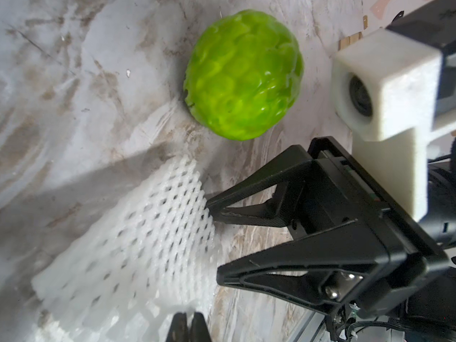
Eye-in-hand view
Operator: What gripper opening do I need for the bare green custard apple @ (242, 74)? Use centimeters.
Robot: around 6.8 cm
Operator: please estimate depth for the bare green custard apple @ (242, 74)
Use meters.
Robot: around 0.134 m
